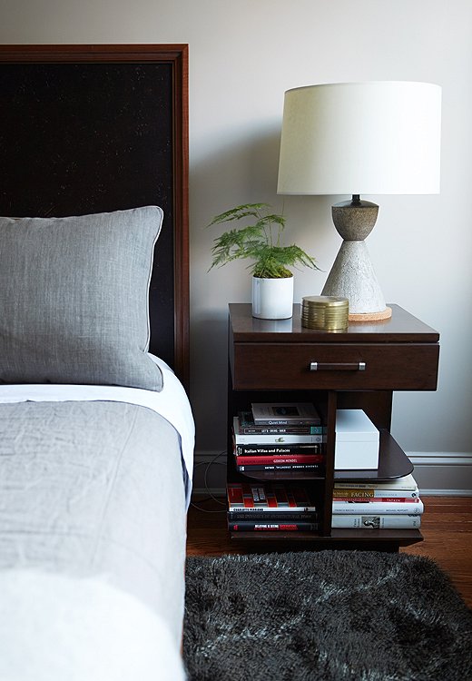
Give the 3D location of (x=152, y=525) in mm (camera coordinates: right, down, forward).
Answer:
(-132, 294, 1111)

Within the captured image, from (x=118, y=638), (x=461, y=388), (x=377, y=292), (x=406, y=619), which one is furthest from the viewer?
(x=461, y=388)

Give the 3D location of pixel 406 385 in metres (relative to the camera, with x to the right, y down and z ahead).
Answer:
(0.47, 0.12, 1.94)

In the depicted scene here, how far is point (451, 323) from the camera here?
2428 mm

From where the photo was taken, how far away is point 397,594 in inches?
72.6

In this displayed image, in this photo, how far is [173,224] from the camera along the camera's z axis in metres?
2.29

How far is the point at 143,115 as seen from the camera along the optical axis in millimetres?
2234

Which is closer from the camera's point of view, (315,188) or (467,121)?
(315,188)

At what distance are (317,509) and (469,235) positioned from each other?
41.4 inches

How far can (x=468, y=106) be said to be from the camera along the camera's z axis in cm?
226

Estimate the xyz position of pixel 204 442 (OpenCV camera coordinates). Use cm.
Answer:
(-11, 37, 250)

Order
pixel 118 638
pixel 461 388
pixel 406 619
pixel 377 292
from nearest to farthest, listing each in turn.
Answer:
pixel 118 638, pixel 406 619, pixel 377 292, pixel 461 388

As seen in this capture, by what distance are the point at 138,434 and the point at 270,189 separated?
1.18 m

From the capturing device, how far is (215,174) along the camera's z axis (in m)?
2.30

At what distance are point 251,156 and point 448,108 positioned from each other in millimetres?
653

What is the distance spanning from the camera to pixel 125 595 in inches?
35.3

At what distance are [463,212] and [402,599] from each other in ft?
4.13

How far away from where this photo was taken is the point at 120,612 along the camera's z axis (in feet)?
2.83

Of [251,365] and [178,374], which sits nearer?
[251,365]

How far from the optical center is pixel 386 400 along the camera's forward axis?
2.35 m

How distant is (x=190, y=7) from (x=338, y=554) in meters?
1.73

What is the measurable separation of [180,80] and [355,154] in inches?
27.8

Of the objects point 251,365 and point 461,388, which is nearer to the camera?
point 251,365
